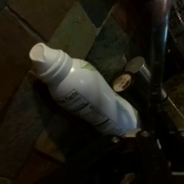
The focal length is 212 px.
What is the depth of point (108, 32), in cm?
28.7
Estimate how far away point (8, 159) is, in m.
0.20
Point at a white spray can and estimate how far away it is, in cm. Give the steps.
Location: (97, 98)
Edge pixels: (64, 108), (100, 73)
Span in pixels = √((100 - 64)² + (108 - 73)²) = 50 px
Actual span ≈ 5.0 cm
Depth = focal length · actual span / span in pixels = 212 · 5.0 / 50 = 21.2 cm
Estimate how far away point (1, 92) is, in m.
0.19
